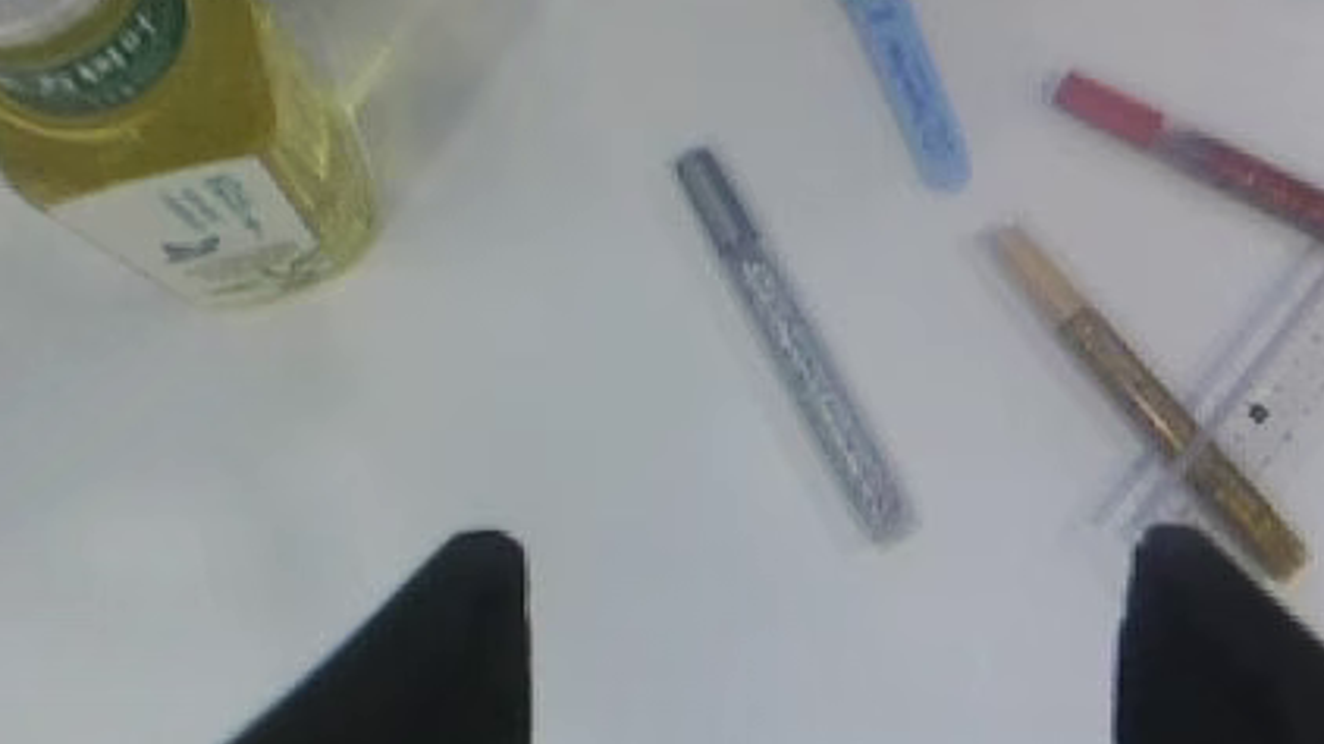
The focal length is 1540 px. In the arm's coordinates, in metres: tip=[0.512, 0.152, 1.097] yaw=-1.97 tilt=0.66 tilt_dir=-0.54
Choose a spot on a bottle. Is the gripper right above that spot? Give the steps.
Bottle: at (139, 98)
Going straight down, the gripper lands at: (687, 670)
Offset right in the image ≈ -0.116 m
Offset up in the image ≈ 0.108 m
Image right, in the arm's axes = (cos(yaw), sin(yaw)) = (cos(-1.97), sin(-1.97)) = (-0.389, -0.921)
Image up, in the arm's axes = (-sin(yaw), cos(yaw)) = (0.921, -0.389)
Move = offset right · image right + offset up · image up = -0.116 · (-0.389, -0.921) + 0.108 · (0.921, -0.389) = (0.145, 0.065) m
Target = tip + move = (0.512, 0.152) + (0.145, 0.065) = (0.657, 0.217) m
Length of the move = √(0.145² + 0.065²) = 0.159 m
Lined up (within 0.02 m)? 0.159 ≥ 0.02, so no
